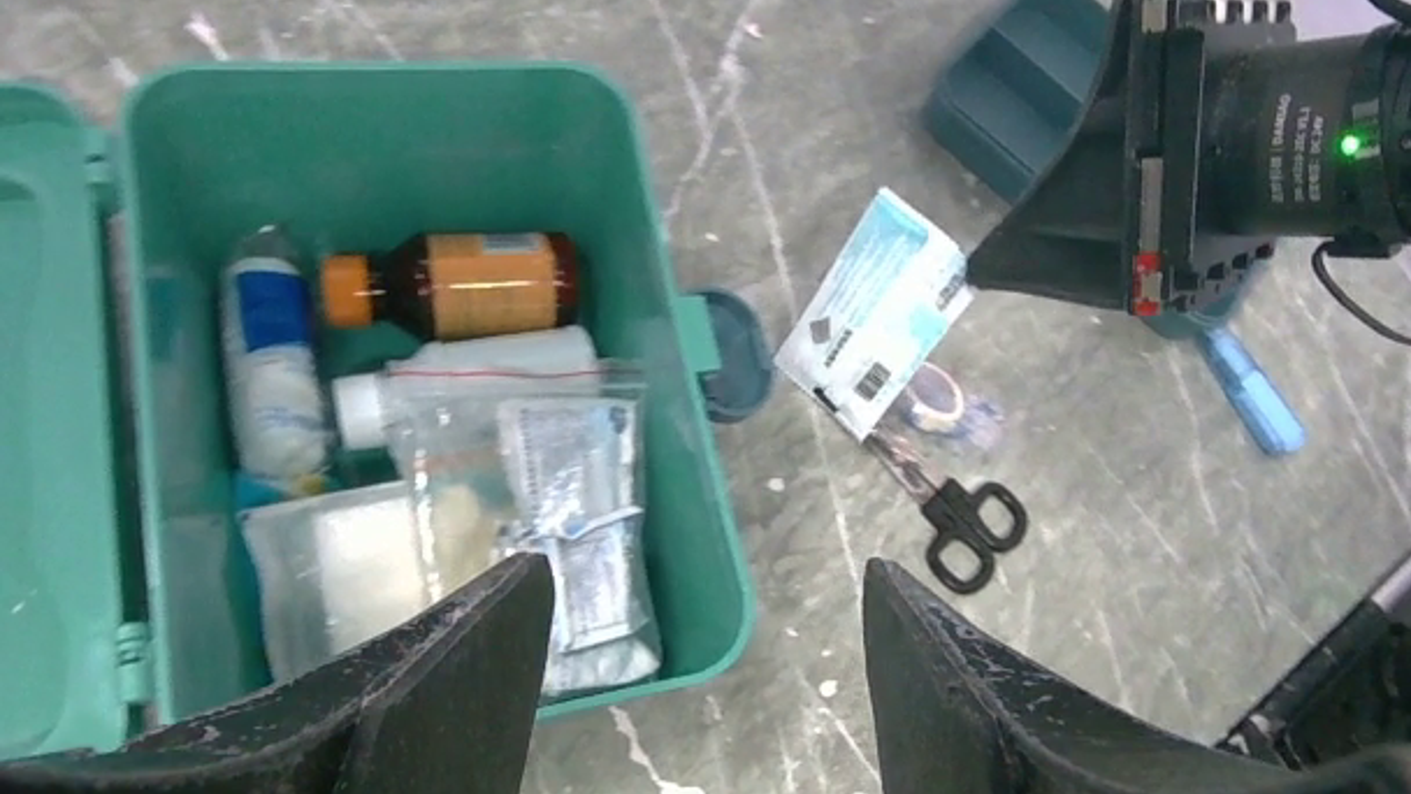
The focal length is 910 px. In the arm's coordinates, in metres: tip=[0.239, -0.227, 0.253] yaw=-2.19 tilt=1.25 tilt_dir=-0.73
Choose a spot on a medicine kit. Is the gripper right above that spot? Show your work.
Medicine kit: at (131, 593)
Going straight down, the gripper lands at: (624, 681)
Error right in the picture ≈ -0.130 m
Error up in the picture ≈ 0.019 m
Picture right, in the arm's axes = (cos(yaw), sin(yaw)) = (cos(-2.19), sin(-2.19)) = (-0.580, -0.814)
Picture up, in the arm's axes = (-sin(yaw), cos(yaw)) = (0.814, -0.580)
Move = error right × picture right + error up × picture up = -0.130 × (-0.580, -0.814) + 0.019 × (0.814, -0.580) = (0.091, 0.095) m
Target = tip + move = (0.239, -0.227) + (0.091, 0.095) = (0.330, -0.132) m
Distance to move = √(0.091² + 0.095²) = 0.132 m
Lined up (within 0.02 m)? 0.132 ≥ 0.02, so no
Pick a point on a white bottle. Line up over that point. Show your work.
White bottle: at (553, 361)
Going straight down, the gripper lands at: (624, 681)
Error right in the picture ≈ -0.023 m
Error up in the picture ≈ 0.132 m
Picture right, in the arm's axes = (cos(yaw), sin(yaw)) = (cos(-2.19), sin(-2.19)) = (-0.580, -0.814)
Picture up, in the arm's axes = (-sin(yaw), cos(yaw)) = (0.814, -0.580)
Move = error right × picture right + error up × picture up = -0.023 × (-0.580, -0.814) + 0.132 × (0.814, -0.580) = (0.121, -0.058) m
Target = tip + move = (0.239, -0.227) + (0.121, -0.058) = (0.360, -0.285) m
Distance to move = √(0.121² + (-0.058)²) = 0.134 m
Lined up before moving (within 0.02 m)? 0.134 ≥ 0.02, so no
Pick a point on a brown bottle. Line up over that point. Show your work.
Brown bottle: at (451, 289)
Going straight down, the gripper lands at: (624, 681)
Error right in the picture ≈ -0.065 m
Error up in the picture ≈ 0.161 m
Picture right, in the arm's axes = (cos(yaw), sin(yaw)) = (cos(-2.19), sin(-2.19)) = (-0.580, -0.814)
Picture up, in the arm's axes = (-sin(yaw), cos(yaw)) = (0.814, -0.580)
Move = error right × picture right + error up × picture up = -0.065 × (-0.580, -0.814) + 0.161 × (0.814, -0.580) = (0.169, -0.040) m
Target = tip + move = (0.239, -0.227) + (0.169, -0.040) = (0.408, -0.267) m
Distance to move = √(0.169² + (-0.040)²) = 0.174 m
Lined up before moving (within 0.02 m)? 0.174 ≥ 0.02, so no
